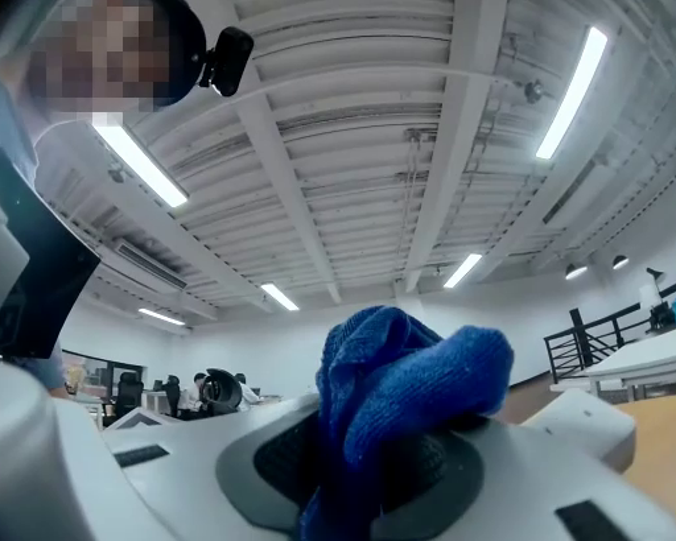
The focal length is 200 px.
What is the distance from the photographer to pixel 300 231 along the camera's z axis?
236.4 centimetres

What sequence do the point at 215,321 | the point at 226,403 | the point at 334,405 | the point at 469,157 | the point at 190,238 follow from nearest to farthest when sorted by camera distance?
the point at 334,405 < the point at 226,403 < the point at 469,157 < the point at 190,238 < the point at 215,321

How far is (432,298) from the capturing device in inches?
149.74

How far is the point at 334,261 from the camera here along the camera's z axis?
11.102ft

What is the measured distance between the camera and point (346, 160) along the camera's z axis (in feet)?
5.983

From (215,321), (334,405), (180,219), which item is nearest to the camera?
(334,405)

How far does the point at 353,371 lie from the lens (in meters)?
0.077

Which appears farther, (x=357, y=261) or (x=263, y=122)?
(x=357, y=261)

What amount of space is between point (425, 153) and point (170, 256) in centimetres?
379.9

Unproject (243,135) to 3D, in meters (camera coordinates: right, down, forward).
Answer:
(-0.835, -1.190, 1.528)

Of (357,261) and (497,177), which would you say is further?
(357,261)

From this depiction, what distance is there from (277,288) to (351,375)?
2.979 m

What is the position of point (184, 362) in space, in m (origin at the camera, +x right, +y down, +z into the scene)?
(-4.009, 2.239, 4.176)

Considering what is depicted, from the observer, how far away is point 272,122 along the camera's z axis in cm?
139.4

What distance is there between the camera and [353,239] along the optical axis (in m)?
2.906

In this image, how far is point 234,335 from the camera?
425.1cm

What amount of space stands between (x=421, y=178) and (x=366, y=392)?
7.894ft

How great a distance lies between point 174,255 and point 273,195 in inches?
81.03

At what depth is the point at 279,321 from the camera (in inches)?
165.79

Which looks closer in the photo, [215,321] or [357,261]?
[357,261]

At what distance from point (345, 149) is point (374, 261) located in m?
2.087

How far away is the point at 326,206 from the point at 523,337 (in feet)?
14.469

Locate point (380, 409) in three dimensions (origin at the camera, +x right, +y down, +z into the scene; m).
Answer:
(0.016, 0.052, 0.064)
